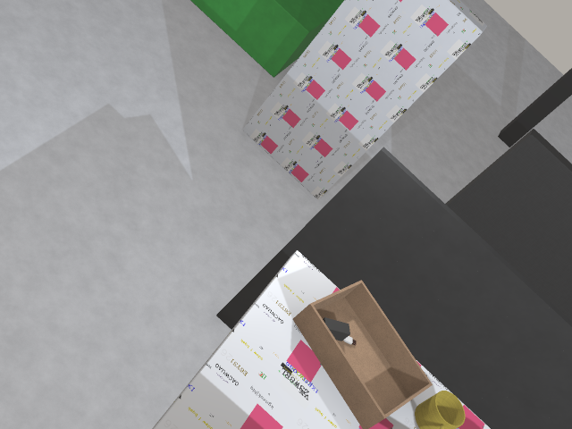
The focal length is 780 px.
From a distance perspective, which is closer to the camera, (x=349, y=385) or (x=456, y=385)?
(x=349, y=385)

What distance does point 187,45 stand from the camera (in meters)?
3.439

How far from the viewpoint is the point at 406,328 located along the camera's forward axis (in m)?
2.319

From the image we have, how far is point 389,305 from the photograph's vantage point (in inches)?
90.69

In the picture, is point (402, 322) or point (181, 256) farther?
point (181, 256)

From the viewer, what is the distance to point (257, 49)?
3.618 metres

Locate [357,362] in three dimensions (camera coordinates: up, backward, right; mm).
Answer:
(-352, -1842, 169)

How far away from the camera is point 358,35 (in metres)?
2.862

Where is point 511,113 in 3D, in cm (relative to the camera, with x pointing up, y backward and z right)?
(63.0, -485.7, 141.4)

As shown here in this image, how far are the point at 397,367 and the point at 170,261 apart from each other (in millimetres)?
1063

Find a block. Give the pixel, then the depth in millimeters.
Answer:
(338,328), 1821 millimeters

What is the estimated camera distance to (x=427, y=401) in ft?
6.018

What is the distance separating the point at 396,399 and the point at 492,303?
1.547 feet

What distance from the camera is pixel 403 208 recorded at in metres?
2.116

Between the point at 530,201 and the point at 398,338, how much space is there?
1.334m

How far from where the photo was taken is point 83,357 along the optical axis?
2.295 metres

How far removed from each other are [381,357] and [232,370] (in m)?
0.434
